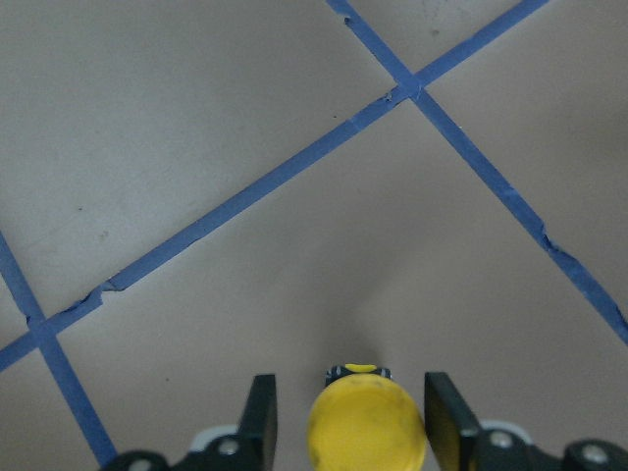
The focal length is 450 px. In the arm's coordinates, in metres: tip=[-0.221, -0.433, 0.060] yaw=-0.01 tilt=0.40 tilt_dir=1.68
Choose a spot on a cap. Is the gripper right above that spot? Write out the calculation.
Cap: pixel (366, 428)
Spot straight below the gripper: (350, 403)
Offset right in the picture ≈ 0.004 m
Offset up in the picture ≈ -0.006 m
Picture right, in the arm's axes = (cos(yaw), sin(yaw)) = (cos(-0.01), sin(-0.01)) = (1.000, -0.010)
Picture up, in the arm's axes = (-sin(yaw), cos(yaw)) = (0.010, 1.000)
Move = offset right · picture right + offset up · picture up = 0.004 · (1.000, -0.010) + (-0.006) · (0.010, 1.000) = (0.004, -0.006) m
Target = tip + move = (-0.221, -0.433) + (0.004, -0.006) = (-0.217, -0.439) m
Distance to move = √(0.004² + (-0.006)²) = 0.007 m
Lined up (within 0.02 m)? 0.007 < 0.02, so yes
